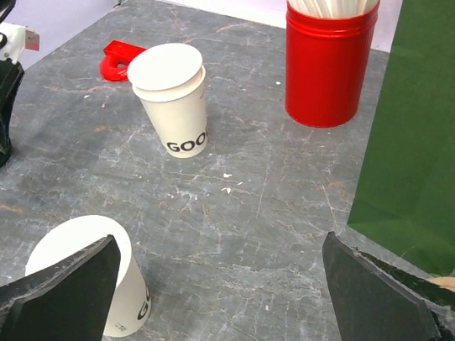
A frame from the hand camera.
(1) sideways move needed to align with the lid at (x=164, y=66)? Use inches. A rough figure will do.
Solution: For the lid at (x=164, y=66): 3 inches left.
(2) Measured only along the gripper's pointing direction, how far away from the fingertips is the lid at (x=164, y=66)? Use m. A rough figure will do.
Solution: Around 0.31 meters forward.
